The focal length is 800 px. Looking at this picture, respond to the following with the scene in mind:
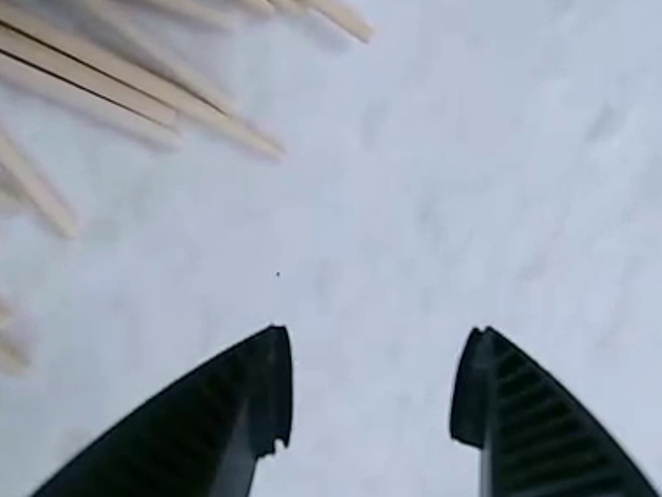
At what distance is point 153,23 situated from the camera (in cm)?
21.3

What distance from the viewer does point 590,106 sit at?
0.234 meters

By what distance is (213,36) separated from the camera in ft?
0.709

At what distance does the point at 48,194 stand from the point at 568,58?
0.151m

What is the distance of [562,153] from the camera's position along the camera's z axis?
235 millimetres

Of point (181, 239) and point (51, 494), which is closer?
point (51, 494)

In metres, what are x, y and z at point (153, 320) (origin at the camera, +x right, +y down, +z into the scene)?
(-0.051, 0.021, 0.227)

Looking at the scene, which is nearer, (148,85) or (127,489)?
(127,489)

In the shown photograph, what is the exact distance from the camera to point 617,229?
242mm

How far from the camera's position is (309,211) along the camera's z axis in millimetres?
228

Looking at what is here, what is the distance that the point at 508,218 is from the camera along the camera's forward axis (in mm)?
237

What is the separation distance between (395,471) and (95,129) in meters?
0.135

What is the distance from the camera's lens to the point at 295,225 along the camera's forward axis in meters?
0.228

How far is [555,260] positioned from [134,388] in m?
0.130

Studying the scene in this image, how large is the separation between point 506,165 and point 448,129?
21 millimetres

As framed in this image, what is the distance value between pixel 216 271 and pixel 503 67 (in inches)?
3.95

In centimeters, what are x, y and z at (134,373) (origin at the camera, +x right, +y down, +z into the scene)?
(-5.7, 3.6, 22.9)

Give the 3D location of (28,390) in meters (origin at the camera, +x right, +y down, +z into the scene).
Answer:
(-0.086, 0.040, 0.225)

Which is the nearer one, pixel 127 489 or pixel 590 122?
pixel 127 489

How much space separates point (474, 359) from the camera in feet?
0.419

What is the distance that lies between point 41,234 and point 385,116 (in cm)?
10.1
